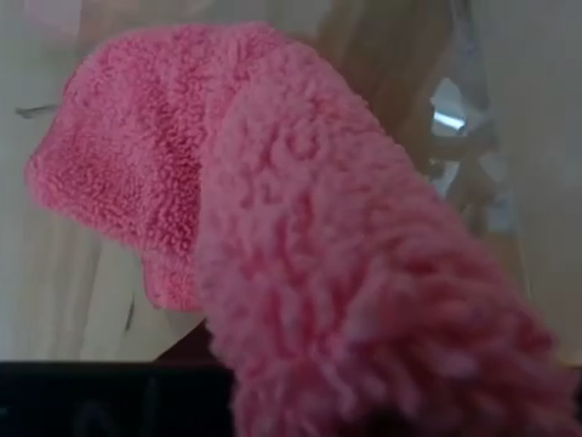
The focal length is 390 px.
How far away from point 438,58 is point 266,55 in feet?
0.182

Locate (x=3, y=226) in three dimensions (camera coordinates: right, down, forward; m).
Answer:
(-0.137, 0.004, 0.174)

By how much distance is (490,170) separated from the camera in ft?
0.422

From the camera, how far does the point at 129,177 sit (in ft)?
0.345

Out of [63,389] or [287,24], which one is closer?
[63,389]

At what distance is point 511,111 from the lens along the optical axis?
12.1cm

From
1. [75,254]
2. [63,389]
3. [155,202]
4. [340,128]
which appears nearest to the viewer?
[63,389]

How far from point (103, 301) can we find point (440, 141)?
161 mm

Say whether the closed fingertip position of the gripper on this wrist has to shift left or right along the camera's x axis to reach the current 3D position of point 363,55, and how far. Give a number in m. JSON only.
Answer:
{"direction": "right", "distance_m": 0.021}

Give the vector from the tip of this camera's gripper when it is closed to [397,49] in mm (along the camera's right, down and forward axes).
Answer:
(30, -70, 9)

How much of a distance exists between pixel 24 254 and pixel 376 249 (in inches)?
7.25

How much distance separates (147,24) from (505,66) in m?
0.111

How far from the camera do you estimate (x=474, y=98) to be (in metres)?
0.121

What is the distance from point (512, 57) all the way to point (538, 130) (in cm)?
2.3

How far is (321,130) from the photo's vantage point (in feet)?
0.259

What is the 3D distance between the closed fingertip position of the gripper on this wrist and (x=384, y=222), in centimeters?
4.9

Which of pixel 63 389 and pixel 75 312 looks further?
pixel 75 312

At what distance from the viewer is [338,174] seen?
0.240ft

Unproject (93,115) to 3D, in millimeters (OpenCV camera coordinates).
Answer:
(-55, -29, 106)

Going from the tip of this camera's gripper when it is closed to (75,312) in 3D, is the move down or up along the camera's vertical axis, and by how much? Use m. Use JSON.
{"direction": "down", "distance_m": 0.027}

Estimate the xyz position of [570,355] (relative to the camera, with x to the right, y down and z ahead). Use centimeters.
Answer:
(10.2, 5.0, 15.1)

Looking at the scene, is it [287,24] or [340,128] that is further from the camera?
[287,24]

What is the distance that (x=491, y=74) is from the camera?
11.8cm

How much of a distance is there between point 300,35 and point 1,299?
20.0cm

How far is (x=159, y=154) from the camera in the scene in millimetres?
102

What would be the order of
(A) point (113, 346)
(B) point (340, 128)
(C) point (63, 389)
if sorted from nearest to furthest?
(C) point (63, 389) → (B) point (340, 128) → (A) point (113, 346)

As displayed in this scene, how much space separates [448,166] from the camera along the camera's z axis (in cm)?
13.0
